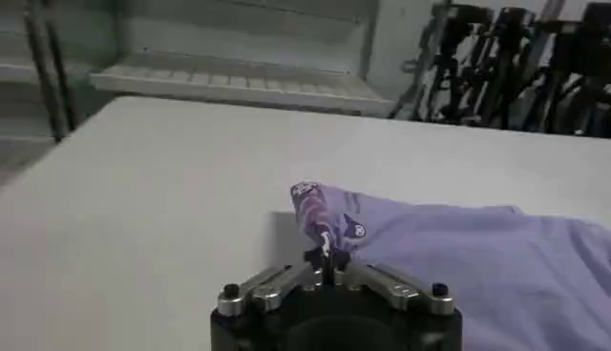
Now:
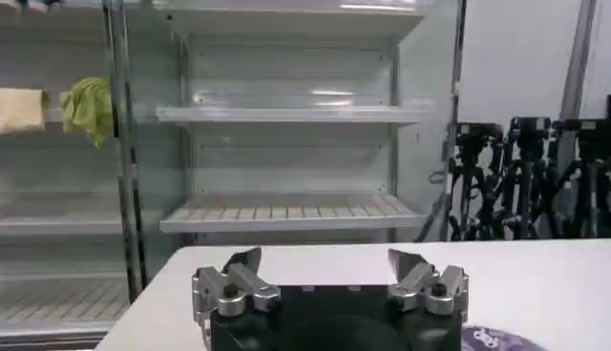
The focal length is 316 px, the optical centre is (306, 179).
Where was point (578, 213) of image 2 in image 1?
[528, 119]
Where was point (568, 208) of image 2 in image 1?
[521, 114]
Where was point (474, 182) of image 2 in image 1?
[447, 75]
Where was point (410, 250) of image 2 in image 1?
[385, 125]
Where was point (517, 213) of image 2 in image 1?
[477, 113]
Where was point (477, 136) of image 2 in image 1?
[462, 22]
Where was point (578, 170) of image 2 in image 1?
[542, 76]
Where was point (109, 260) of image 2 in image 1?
[28, 121]
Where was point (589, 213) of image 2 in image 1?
[539, 119]
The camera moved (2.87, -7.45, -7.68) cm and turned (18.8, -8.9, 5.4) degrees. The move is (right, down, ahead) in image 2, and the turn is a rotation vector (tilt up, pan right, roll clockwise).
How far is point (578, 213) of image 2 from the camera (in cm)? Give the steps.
Match in image 1: (528, 119)
Lens distortion: small
Corrected for the turn = (528, 119) rotated by (-18.8, 8.9, -5.4) degrees = (602, 197)
Shift in x = 602 − 578 = 24 px
Pixels from centre = 602 − 306 = 296 px
Depth = (focal length × move right − pixels from centre × move ahead) / shift = (316 × 2.87 − 296 × (-7.68)) / 24 = (906.92 − (-2273.28)) / 24 = 3180.2 / 24 = 132.5 cm
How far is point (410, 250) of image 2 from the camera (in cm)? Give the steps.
Match in image 1: (385, 125)
Lens distortion: small
Corrected for the turn = (385, 125) rotated by (-18.8, 8.9, -5.4) degrees = (439, 220)
Shift in y = 220 − 250 = -30 px
Pixels from centre = 220 − 179 = 41 px
Depth = (focal length × move down − pixels from centre × move ahead) / shift = (316 × (-7.45) − 41 × (-7.68)) / (-30) = (-2354.2 − (-314.88)) / (-30) = -2039.32 / (-30) = 68.0 cm
